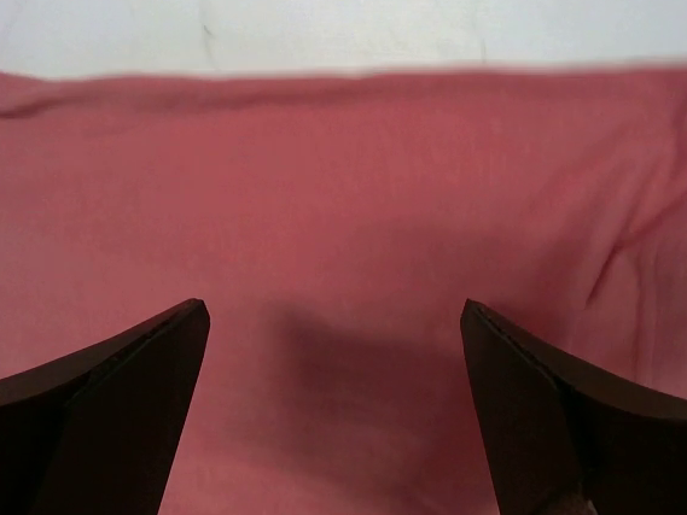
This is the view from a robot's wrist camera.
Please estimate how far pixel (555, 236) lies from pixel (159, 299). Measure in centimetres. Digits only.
17.1
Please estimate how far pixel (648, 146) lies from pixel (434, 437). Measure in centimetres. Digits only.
14.1
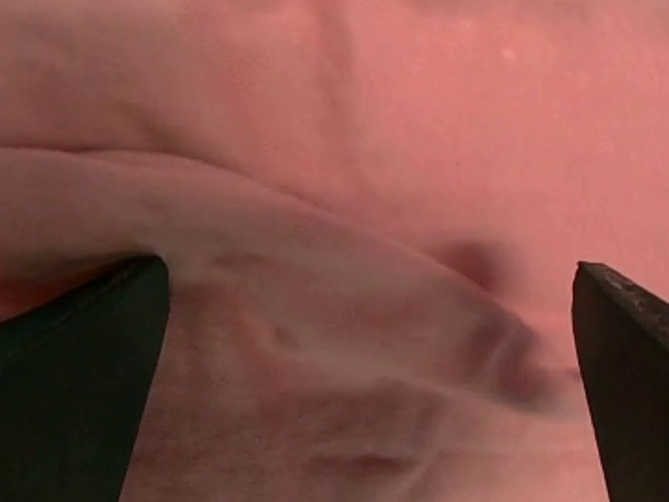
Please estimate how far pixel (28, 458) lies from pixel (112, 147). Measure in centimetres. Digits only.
6.2
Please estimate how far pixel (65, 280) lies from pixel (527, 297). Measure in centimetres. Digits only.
10.5
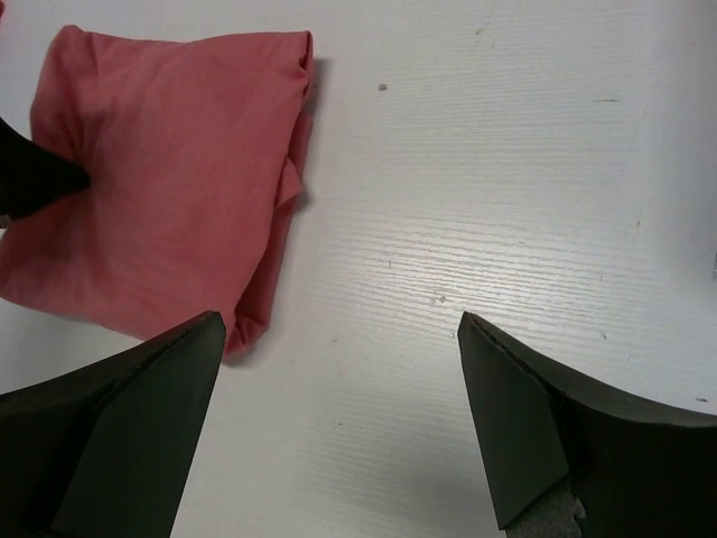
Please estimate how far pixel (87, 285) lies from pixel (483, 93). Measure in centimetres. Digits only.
31.6
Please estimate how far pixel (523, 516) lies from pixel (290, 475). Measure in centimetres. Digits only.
22.0
